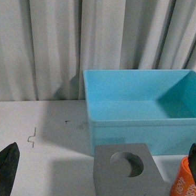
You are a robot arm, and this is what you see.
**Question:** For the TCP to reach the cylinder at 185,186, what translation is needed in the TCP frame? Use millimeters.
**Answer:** right: 150 mm, then down: 200 mm, then forward: 131 mm

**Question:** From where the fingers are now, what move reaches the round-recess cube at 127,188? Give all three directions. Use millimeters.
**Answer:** right: 54 mm, then down: 172 mm, then forward: 106 mm

